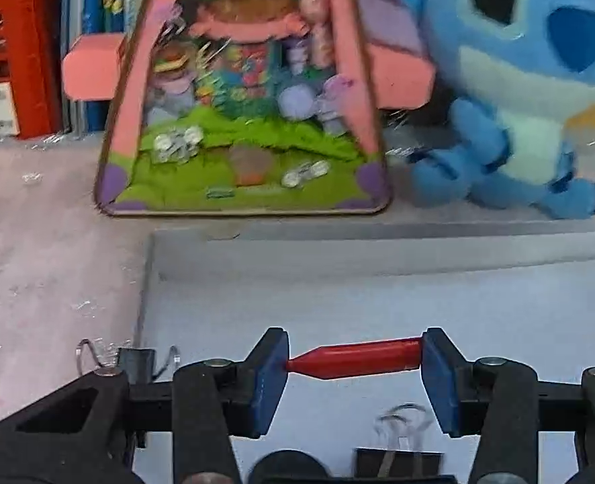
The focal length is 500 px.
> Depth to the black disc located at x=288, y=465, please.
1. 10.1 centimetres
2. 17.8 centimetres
2
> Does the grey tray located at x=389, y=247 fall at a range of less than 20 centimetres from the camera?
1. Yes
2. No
2
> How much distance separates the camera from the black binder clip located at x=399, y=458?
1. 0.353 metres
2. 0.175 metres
2
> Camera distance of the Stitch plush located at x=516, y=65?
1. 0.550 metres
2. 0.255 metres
2
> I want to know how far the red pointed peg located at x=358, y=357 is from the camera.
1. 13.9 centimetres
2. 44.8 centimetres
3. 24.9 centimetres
1
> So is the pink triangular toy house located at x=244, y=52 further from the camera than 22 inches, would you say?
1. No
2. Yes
1
